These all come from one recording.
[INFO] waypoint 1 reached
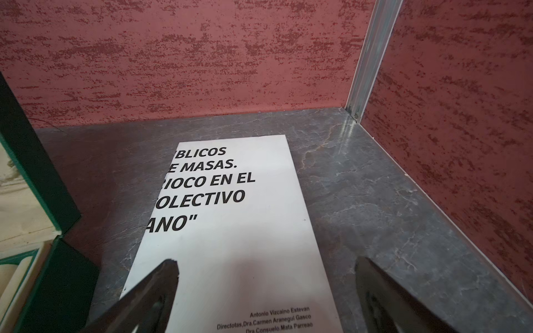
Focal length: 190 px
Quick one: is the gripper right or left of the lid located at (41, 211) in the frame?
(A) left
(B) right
(B) right

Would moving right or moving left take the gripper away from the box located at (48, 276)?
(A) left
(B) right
(B) right

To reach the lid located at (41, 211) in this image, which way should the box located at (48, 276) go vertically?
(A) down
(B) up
(B) up

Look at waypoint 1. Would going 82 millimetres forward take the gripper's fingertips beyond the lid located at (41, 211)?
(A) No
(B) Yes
(B) Yes

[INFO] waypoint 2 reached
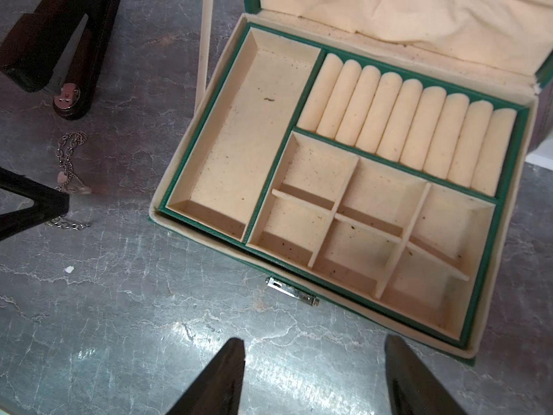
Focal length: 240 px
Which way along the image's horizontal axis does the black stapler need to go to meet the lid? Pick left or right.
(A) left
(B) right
(B) right

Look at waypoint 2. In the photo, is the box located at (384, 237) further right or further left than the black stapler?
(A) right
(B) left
(A) right

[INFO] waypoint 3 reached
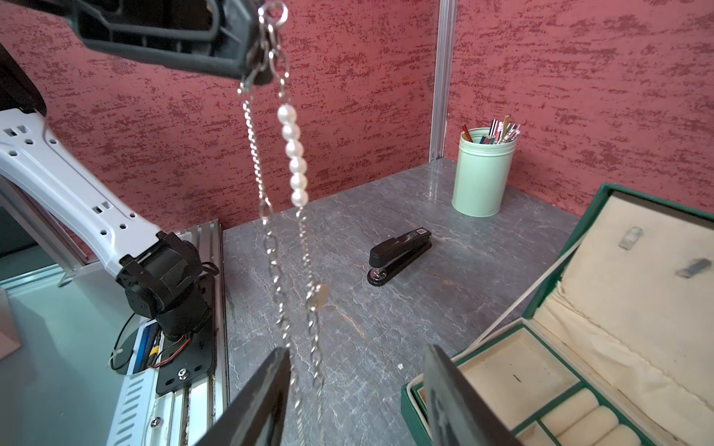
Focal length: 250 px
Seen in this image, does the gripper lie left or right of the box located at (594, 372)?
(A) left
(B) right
(A) left

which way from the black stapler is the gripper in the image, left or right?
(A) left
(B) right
(A) left

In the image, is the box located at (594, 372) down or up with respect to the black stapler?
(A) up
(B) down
(B) down

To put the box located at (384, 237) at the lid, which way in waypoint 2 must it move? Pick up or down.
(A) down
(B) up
(B) up

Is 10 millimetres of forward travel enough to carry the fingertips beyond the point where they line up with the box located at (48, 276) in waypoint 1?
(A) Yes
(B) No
(B) No

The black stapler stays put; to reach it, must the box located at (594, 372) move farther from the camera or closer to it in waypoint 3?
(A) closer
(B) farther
(B) farther

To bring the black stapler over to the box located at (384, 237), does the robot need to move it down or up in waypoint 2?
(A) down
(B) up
(A) down

